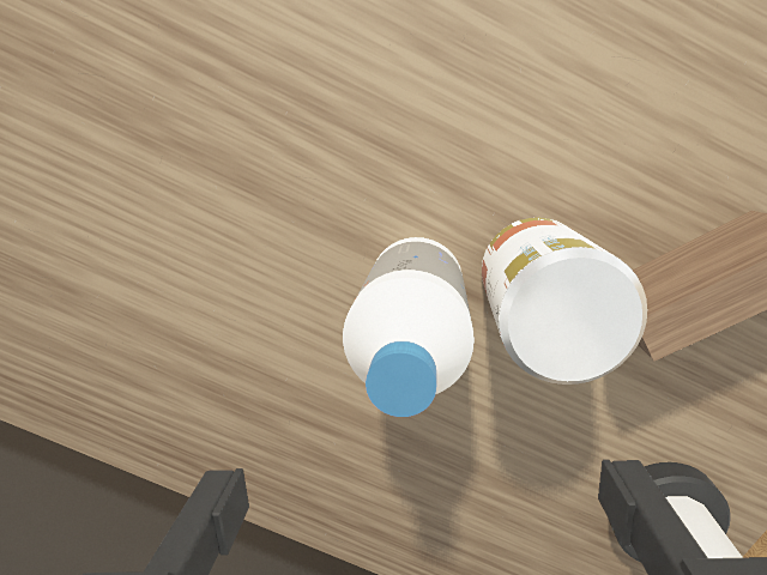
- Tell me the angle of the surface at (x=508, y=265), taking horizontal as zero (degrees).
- ~90 deg
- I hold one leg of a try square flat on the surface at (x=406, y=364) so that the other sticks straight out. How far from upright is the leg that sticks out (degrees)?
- ~0 deg
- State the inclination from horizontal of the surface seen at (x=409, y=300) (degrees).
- ~56 deg
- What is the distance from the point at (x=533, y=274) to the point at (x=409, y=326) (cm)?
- ~7cm
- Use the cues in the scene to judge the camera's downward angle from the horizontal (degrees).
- ~72 deg
